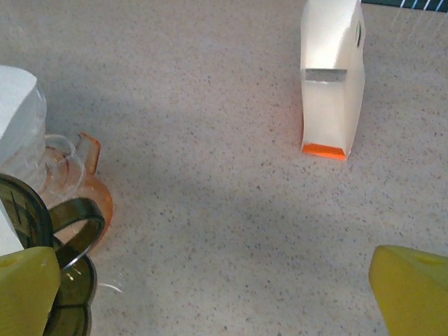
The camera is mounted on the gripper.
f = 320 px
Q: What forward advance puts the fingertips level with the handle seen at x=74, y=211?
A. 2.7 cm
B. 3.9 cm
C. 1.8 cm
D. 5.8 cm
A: D.
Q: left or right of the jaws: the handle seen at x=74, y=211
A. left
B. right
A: A.
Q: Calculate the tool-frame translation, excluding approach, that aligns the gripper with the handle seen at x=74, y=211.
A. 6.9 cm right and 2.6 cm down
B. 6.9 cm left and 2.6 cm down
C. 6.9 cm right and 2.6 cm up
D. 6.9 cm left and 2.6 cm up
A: B.
